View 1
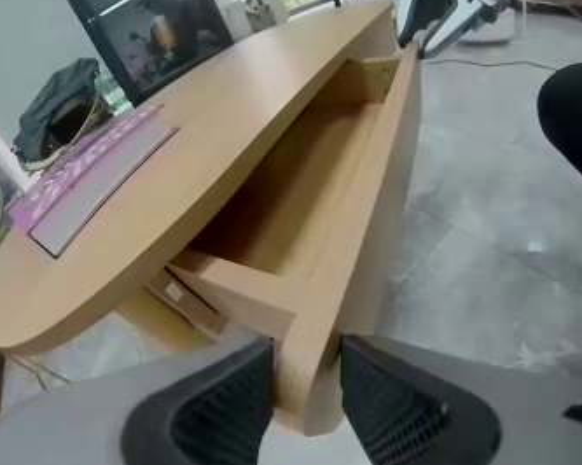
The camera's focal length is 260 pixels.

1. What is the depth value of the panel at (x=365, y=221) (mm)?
Roughly 118mm from the viewpoint.
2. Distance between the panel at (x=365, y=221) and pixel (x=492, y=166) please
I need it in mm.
Roughly 757mm.
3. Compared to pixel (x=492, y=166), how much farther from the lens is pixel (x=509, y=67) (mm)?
Estimated 280mm.
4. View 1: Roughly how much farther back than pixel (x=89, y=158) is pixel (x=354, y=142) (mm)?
Roughly 122mm.
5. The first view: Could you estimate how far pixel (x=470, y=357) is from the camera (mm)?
Pixel (x=470, y=357) sits about 400mm away.
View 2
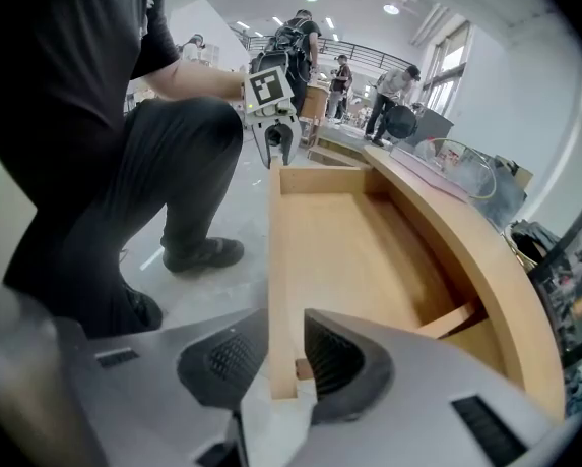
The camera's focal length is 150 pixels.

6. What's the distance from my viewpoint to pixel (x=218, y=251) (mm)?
The depth is 509mm.
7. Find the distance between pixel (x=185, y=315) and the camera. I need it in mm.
Somewhere near 395mm.
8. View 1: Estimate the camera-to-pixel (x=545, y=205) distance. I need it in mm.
Pixel (x=545, y=205) sits about 491mm away.
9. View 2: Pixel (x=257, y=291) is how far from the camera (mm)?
I'd say 509mm.
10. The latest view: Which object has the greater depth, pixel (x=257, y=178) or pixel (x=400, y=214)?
Pixel (x=257, y=178) lies farther out.
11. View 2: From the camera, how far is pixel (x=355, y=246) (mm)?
Close to 247mm.
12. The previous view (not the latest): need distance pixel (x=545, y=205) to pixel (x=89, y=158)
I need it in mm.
I'd say 859mm.
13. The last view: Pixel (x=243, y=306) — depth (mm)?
It's 461mm away.
